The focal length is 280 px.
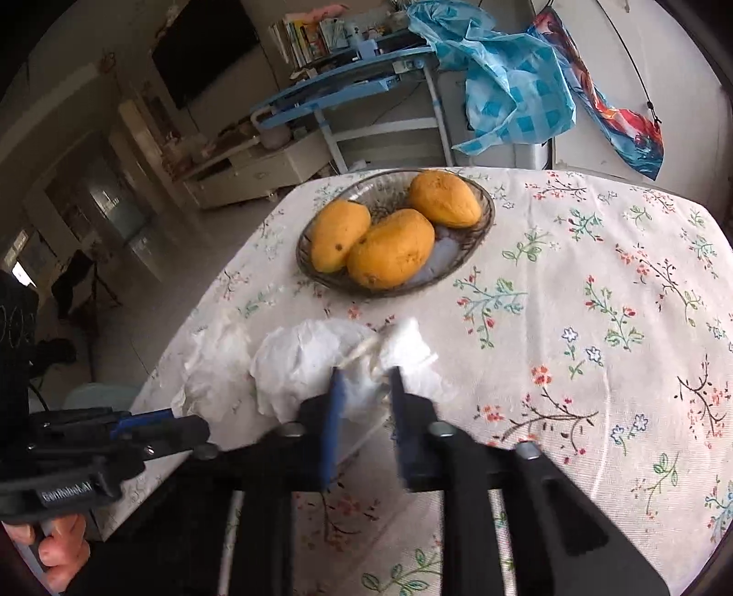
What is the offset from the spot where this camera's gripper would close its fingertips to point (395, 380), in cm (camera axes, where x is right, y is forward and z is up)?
(1.0, -2.1, 0.8)

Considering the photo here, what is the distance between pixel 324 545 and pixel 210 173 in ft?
7.429

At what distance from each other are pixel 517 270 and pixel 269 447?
0.164m

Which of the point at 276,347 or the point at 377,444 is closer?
the point at 377,444

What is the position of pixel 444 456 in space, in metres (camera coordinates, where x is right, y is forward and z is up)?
(0.022, 0.068, -0.041)

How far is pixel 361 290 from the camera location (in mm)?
182

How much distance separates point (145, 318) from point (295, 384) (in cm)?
178.7

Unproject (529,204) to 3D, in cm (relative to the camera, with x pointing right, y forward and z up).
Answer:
(13.3, 19.0, 8.4)

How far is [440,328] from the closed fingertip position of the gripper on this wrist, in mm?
53

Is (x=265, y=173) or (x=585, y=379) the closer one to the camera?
(x=585, y=379)

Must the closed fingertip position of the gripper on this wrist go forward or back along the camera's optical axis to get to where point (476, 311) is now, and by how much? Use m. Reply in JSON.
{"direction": "forward", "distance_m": 0.022}

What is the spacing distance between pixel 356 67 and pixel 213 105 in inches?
64.86

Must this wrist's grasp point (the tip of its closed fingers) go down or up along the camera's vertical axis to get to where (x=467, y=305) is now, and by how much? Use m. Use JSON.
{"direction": "up", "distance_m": 0.038}

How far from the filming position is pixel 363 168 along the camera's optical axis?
1.410 m

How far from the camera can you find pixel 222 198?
1.804m

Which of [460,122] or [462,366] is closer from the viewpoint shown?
[462,366]

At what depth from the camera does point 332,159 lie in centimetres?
139.5

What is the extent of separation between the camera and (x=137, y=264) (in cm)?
221.5

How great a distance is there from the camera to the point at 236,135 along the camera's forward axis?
1344 millimetres

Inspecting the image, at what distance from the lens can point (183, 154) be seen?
1.753 meters

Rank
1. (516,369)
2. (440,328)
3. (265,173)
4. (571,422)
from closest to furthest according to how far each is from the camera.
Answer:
1. (571,422)
2. (516,369)
3. (440,328)
4. (265,173)

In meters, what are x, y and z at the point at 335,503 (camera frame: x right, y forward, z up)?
(-0.014, 0.108, -0.091)

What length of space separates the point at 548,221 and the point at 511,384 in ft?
0.440

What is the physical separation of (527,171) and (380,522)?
0.297 metres

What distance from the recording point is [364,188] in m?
0.245

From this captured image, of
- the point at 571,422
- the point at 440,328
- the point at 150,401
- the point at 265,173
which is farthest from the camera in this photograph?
the point at 265,173

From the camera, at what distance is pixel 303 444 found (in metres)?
0.073
